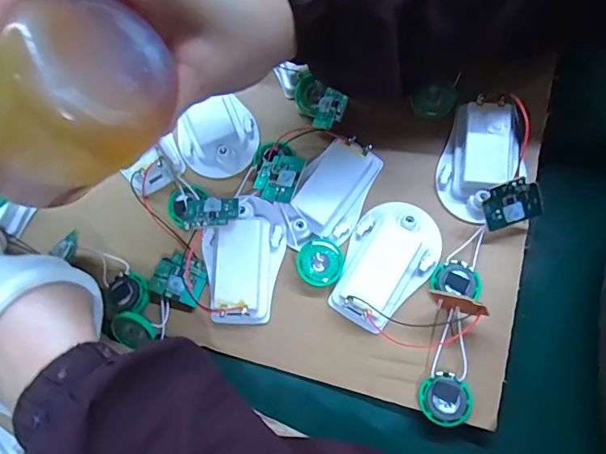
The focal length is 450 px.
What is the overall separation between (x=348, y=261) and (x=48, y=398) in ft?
0.562

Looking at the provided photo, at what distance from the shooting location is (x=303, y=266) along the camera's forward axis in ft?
0.914

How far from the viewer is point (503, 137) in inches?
10.93

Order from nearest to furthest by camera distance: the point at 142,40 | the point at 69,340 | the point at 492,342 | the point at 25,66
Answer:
the point at 25,66
the point at 142,40
the point at 69,340
the point at 492,342

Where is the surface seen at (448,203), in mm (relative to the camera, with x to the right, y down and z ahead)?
(92, -15, 288)

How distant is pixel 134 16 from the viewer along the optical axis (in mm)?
173

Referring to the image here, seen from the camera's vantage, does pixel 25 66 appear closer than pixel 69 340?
Yes

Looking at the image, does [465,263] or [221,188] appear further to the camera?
[221,188]

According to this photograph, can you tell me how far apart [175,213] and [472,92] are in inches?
8.24

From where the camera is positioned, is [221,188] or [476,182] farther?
[221,188]

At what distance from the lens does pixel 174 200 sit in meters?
0.293

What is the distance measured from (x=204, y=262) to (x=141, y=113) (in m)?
0.141

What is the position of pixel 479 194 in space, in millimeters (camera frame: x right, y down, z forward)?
(107, -20, 274)

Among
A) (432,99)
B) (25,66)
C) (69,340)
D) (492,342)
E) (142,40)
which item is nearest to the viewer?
(25,66)

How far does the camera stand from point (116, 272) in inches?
11.43

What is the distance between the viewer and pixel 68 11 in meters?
0.155

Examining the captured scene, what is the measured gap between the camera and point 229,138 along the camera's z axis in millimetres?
300

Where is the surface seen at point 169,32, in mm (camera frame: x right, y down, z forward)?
(-54, -79, 182)

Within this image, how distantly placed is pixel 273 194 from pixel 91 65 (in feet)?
0.460

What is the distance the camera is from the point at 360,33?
0.216 metres

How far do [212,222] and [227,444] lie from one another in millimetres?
120

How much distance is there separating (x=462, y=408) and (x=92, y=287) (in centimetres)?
21.3

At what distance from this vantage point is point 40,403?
0.189 metres
